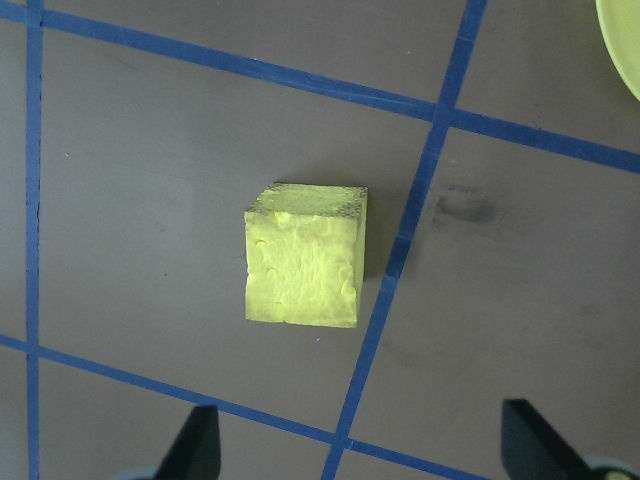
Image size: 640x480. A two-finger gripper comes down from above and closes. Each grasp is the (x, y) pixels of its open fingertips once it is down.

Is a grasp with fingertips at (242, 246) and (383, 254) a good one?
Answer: Yes

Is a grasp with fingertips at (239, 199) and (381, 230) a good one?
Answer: Yes

